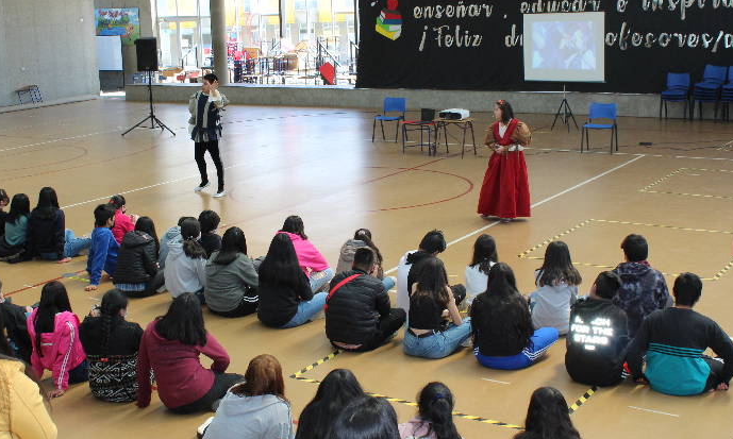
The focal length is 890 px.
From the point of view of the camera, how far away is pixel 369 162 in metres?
15.4

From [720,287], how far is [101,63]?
32.4 metres

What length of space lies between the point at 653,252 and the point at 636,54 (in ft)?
39.2

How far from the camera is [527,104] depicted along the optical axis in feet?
70.6

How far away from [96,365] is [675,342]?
12.3 feet

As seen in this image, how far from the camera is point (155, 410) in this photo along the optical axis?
5.83 meters

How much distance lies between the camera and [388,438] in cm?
262

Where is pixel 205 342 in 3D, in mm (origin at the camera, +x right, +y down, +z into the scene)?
(-1004, 772, 5525)

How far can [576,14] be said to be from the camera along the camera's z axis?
20606mm

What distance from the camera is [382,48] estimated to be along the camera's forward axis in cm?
2415

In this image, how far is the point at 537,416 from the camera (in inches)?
149

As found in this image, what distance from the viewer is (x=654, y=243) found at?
9576 mm

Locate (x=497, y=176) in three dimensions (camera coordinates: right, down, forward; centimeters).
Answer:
(157, -51, 1081)

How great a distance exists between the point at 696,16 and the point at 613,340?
603 inches

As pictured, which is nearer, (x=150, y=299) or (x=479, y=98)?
(x=150, y=299)

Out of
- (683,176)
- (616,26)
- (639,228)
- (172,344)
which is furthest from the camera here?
(616,26)

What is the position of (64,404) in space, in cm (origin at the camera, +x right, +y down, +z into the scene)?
(-206, 127, 600)

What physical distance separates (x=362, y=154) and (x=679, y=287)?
35.8 feet

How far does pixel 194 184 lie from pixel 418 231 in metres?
4.84

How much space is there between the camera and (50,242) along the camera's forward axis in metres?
9.71

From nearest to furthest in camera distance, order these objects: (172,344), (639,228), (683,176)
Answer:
(172,344), (639,228), (683,176)

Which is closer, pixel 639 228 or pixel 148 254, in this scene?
pixel 148 254

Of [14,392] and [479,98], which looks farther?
[479,98]
